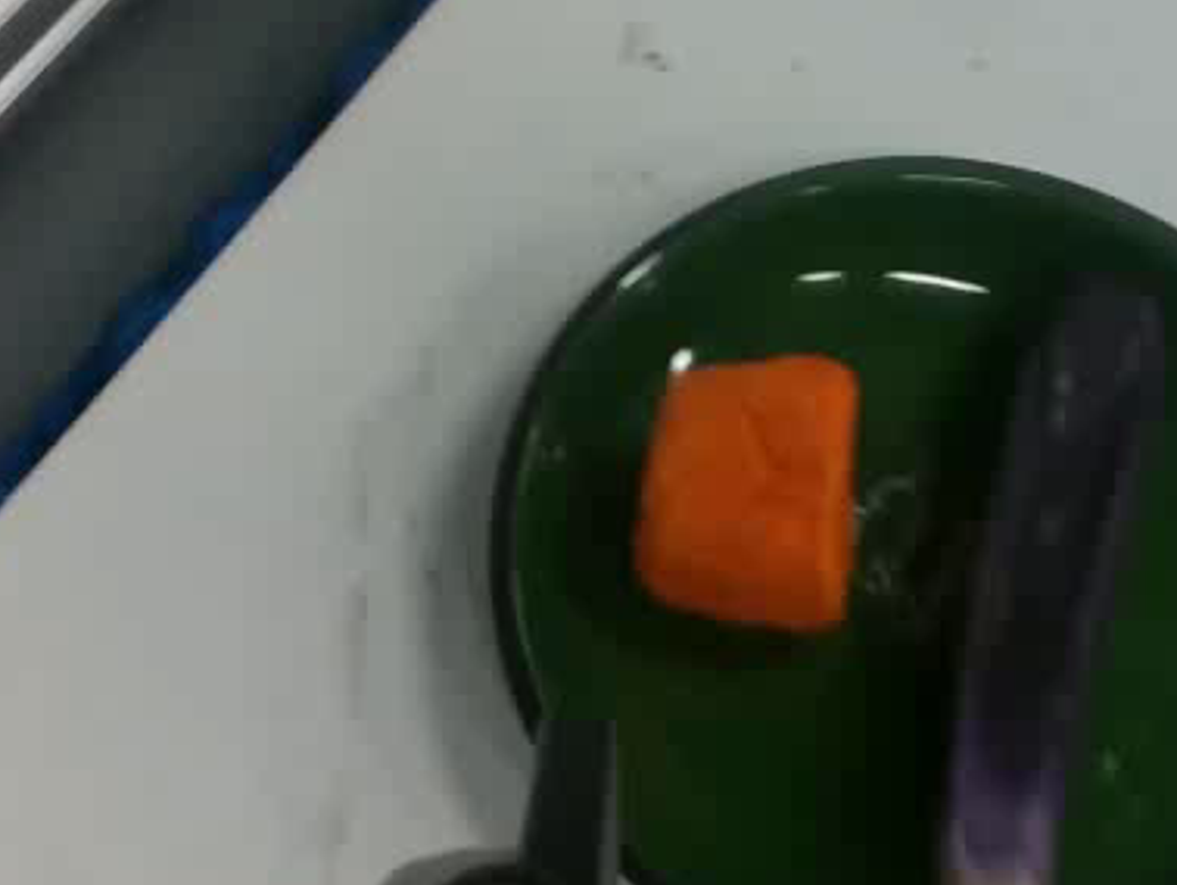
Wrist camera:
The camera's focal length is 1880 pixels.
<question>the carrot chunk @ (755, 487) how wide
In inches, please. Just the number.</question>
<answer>2.0</answer>
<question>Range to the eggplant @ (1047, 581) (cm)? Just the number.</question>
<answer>43.9</answer>
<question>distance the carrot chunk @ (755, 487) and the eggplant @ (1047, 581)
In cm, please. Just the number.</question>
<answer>7.2</answer>
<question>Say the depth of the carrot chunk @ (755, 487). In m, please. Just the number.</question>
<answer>0.430</answer>
